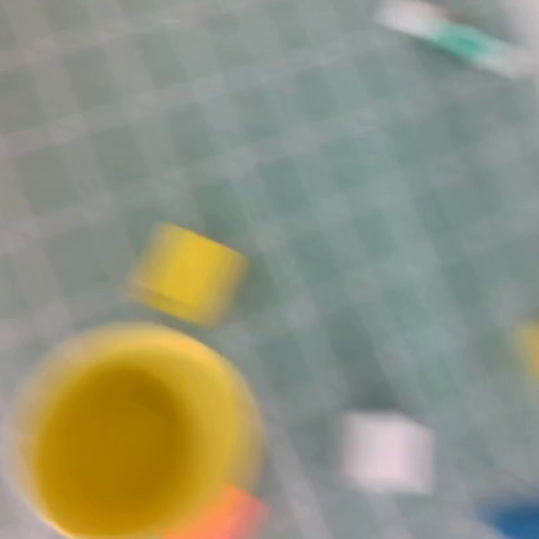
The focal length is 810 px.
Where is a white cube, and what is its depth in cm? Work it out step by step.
Pixel: (388, 450)
Edge pixels: (387, 413), (387, 492)
Apparent span = 492 - 413 = 79 px
Actual span ≈ 4.4 cm
Depth = focal length × actual span / apparent span = 810 × 4.4 / 79 = 45.1 cm
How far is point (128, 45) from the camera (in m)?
0.47
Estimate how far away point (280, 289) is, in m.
0.47
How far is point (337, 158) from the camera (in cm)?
49.6
